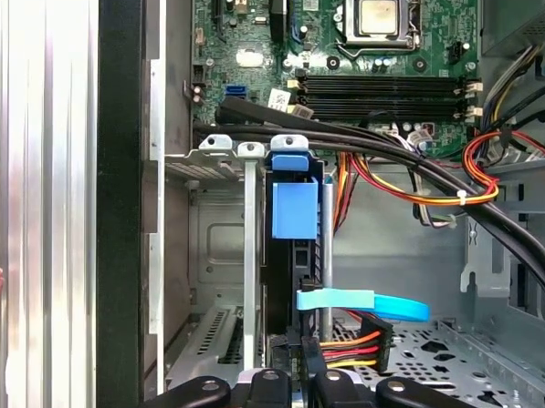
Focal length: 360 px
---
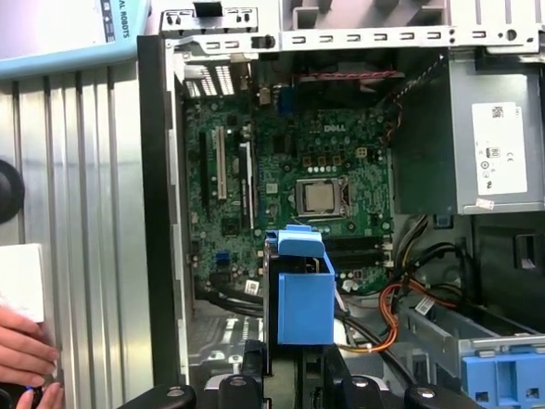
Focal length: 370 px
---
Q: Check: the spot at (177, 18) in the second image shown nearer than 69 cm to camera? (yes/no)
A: yes
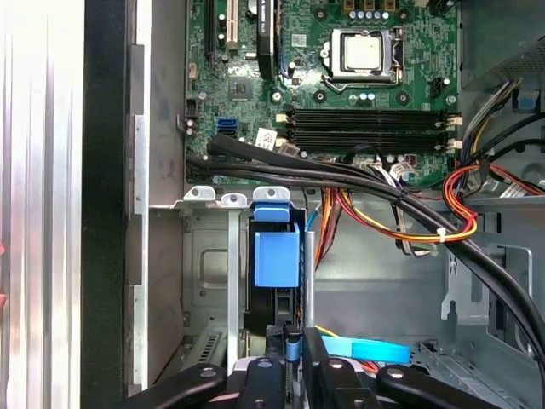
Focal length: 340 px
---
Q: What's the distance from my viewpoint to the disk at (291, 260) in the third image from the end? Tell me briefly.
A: Somewhere near 17.2 cm.
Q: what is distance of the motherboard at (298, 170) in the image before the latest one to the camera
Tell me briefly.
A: Looks like 44.6 cm.
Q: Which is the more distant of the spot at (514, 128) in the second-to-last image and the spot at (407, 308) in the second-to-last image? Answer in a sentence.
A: The spot at (407, 308) in the second-to-last image is farther.
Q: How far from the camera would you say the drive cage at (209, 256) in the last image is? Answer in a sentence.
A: The drive cage at (209, 256) in the last image sits about 31.3 cm away.
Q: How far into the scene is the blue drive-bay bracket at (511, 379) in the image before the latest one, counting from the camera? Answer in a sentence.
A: I'd estimate 29.6 cm.
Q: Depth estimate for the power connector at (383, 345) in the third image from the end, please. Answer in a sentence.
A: That's 16.7 cm.
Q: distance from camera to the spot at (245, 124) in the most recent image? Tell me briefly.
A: 30.0 cm, roughly.
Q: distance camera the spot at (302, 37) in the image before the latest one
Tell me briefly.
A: Estimated at 29.3 cm.
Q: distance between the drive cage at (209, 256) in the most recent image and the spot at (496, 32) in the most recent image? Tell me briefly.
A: 30.4 cm or so.
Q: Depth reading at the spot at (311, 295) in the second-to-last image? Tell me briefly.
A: 12.7 cm, roughly.
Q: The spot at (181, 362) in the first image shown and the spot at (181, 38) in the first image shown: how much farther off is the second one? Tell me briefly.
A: Around 7.6 cm, I think.
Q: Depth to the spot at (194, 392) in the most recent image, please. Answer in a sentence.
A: It's 9.4 cm away.
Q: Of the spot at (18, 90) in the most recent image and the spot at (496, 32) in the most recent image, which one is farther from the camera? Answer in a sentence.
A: It would be the spot at (18, 90) in the most recent image.
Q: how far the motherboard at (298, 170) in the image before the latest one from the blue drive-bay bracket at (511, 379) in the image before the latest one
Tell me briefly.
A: About 28.9 cm, straight-line.
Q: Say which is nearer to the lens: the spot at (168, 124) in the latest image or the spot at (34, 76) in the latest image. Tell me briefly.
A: the spot at (168, 124) in the latest image
